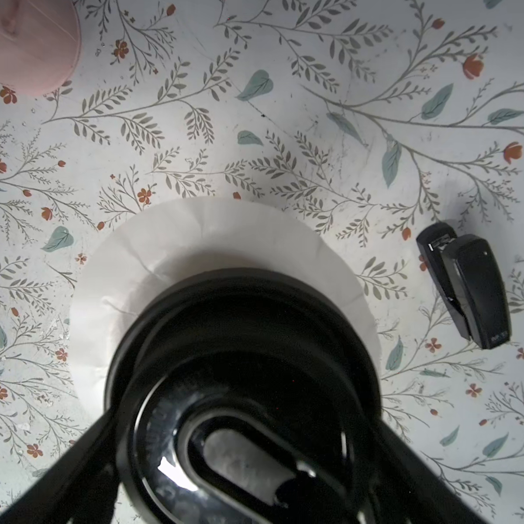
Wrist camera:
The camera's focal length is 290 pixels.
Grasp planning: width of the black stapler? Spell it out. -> Two inches
